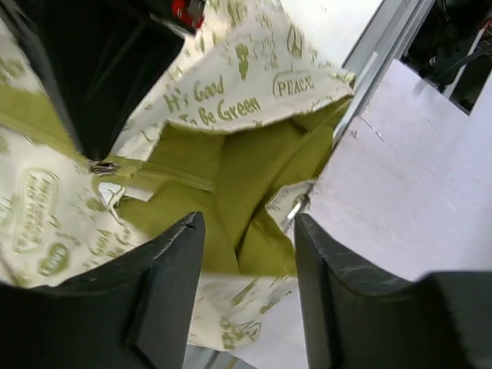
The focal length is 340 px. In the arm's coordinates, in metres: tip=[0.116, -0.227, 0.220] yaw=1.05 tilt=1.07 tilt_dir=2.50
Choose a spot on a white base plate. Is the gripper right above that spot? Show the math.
White base plate: pixel (439, 187)
Where the gripper would land: (218, 230)
Error right in the image ≈ 0.263 m
Error up in the image ≈ 0.053 m
Image right, in the arm's axes = (cos(yaw), sin(yaw)) = (cos(1.05), sin(1.05)) = (0.498, 0.867)
Image up, in the arm's axes = (-sin(yaw), cos(yaw)) = (-0.867, 0.498)
Move = error right · image right + error up · image up = 0.263 · (0.498, 0.867) + 0.053 · (-0.867, 0.498) = (0.085, 0.254) m
Target = tip + move = (0.116, -0.227) + (0.085, 0.254) = (0.201, 0.027) m
Length of the move = √(0.085² + 0.254²) = 0.268 m
Lined up (within 0.02 m)? 0.268 ≥ 0.02, so no
